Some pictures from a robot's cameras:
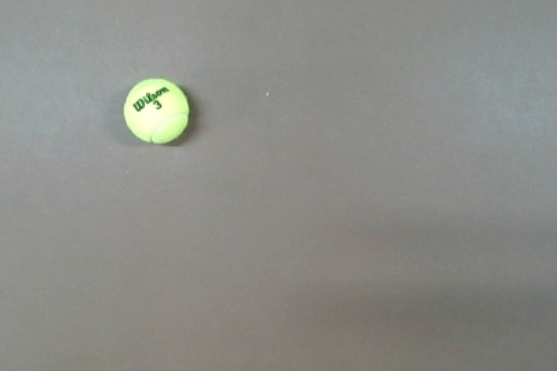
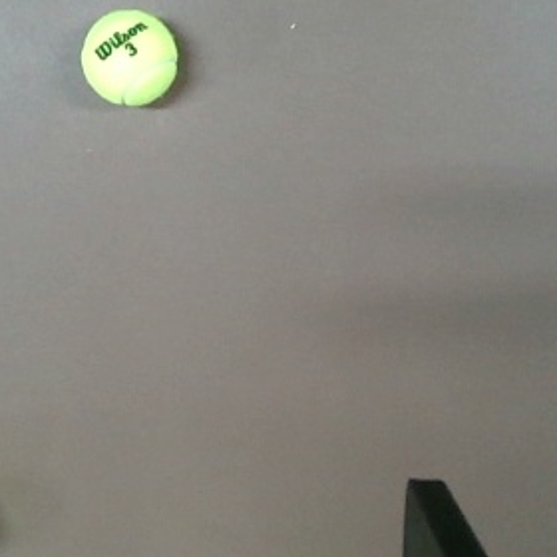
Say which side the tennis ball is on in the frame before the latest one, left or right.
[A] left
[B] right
A
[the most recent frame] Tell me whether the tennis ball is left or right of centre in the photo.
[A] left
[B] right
A
